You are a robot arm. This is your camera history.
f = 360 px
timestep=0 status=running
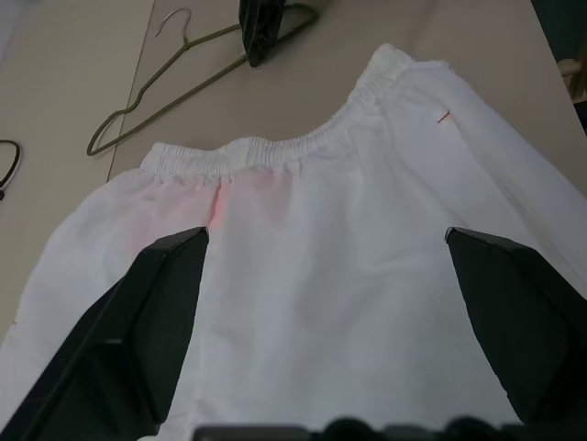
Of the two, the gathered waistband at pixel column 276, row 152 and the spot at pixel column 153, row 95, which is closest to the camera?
the gathered waistband at pixel column 276, row 152

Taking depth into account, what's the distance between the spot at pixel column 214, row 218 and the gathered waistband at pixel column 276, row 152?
about 2.6 inches

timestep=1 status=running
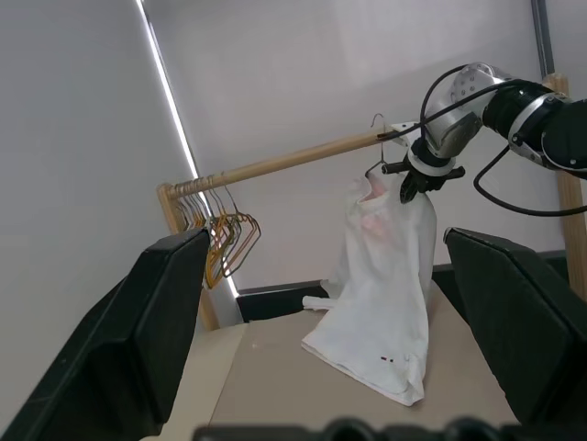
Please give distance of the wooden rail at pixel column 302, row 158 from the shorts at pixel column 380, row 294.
about 12.6 inches

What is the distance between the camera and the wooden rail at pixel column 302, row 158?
about 29.8 inches

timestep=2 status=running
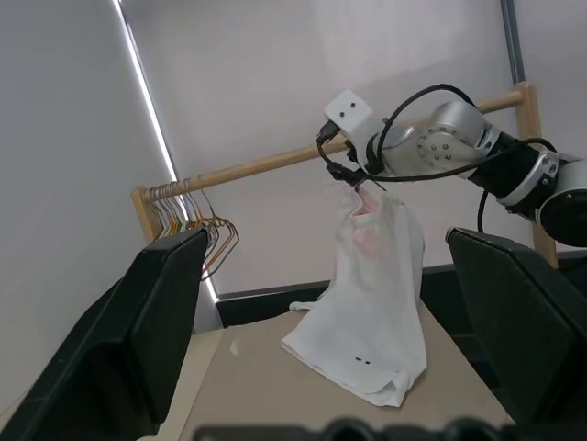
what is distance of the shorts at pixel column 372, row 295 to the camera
about 23.7 inches

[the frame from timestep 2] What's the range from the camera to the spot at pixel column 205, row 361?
about 25.3 inches

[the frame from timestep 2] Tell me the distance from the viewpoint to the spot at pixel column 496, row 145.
about 13.5 inches

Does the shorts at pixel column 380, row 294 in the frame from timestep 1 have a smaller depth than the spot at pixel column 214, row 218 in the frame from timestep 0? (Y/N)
N

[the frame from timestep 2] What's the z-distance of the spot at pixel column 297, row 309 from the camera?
about 29.4 inches

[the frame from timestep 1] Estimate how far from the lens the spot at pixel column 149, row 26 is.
about 49.2 inches

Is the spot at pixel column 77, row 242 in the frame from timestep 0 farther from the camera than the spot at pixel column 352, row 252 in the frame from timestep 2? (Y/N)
N

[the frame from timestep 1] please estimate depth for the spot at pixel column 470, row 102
about 16.2 inches

